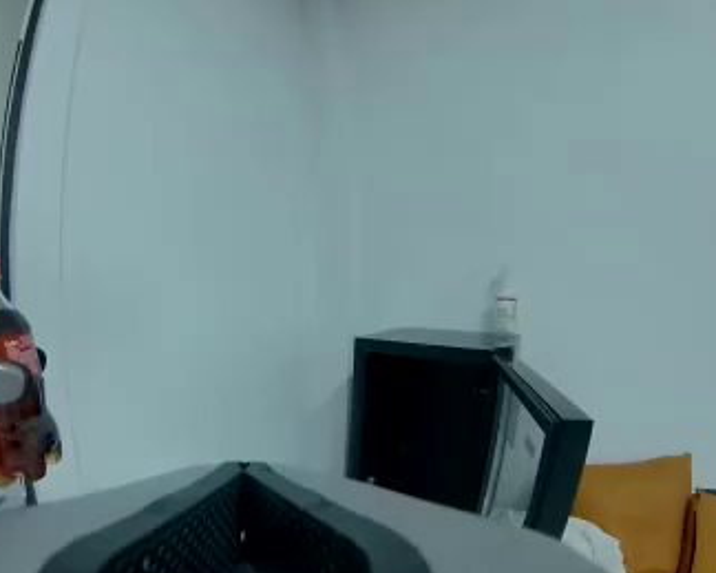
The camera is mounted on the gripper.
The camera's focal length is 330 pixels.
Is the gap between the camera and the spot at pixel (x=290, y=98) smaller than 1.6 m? yes
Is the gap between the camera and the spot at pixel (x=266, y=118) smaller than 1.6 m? yes
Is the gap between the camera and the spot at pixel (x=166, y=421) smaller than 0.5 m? no
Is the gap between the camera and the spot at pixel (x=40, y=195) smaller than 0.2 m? no
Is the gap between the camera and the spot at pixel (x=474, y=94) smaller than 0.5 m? no
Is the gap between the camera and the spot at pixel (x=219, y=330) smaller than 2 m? yes
